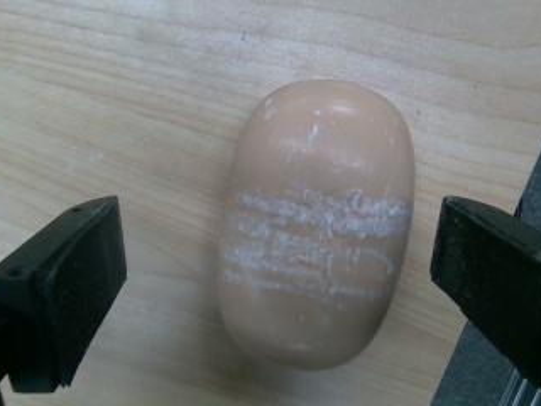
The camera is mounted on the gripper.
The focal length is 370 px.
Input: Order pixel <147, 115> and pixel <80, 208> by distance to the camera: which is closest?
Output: pixel <80, 208>
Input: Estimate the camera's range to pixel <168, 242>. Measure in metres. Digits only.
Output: 0.131
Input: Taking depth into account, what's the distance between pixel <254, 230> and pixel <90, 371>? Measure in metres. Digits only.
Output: 0.090
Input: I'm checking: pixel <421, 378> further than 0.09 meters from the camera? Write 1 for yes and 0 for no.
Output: 1
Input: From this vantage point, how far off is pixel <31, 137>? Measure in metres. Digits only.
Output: 0.125
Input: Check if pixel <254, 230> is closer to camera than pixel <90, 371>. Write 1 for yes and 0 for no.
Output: 1
